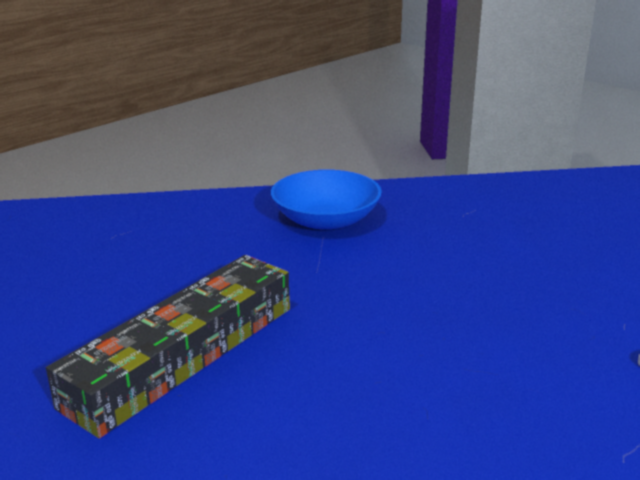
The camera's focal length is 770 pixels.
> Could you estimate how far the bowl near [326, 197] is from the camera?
786 mm
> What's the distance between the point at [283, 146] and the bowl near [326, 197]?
2490 mm
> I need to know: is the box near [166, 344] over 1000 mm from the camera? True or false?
false
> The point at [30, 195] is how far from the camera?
2822 mm
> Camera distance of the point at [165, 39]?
3598 mm
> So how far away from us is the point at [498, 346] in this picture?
567 mm
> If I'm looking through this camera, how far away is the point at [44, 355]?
562 mm
